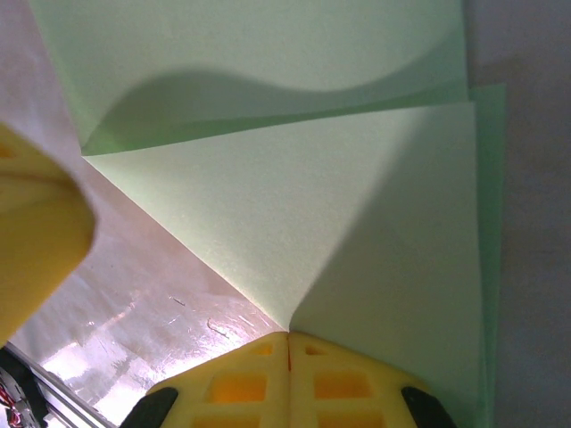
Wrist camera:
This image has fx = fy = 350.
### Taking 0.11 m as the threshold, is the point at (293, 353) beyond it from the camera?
No.

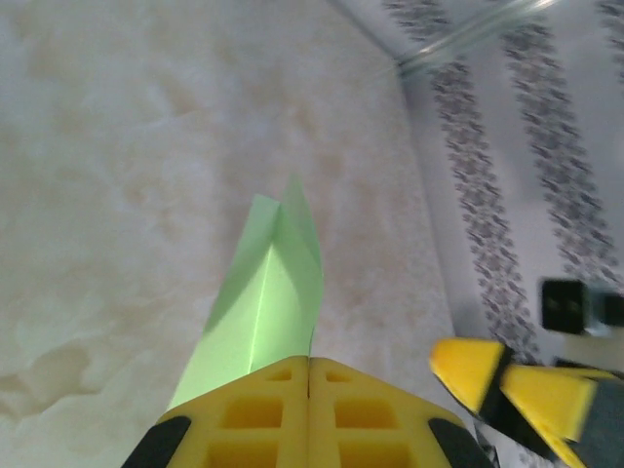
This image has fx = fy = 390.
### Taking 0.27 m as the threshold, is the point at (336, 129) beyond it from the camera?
Yes.

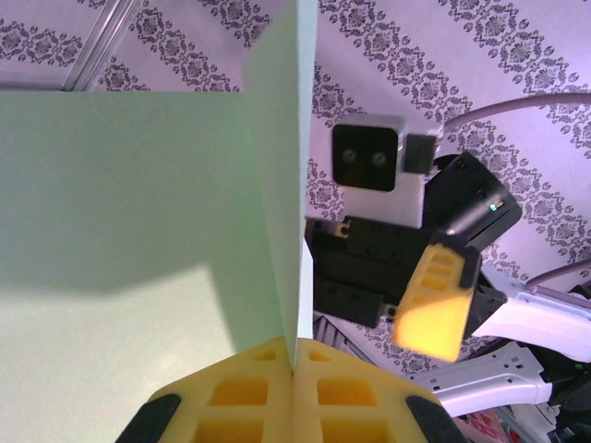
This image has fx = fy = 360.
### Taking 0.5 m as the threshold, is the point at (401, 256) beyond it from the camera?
No.

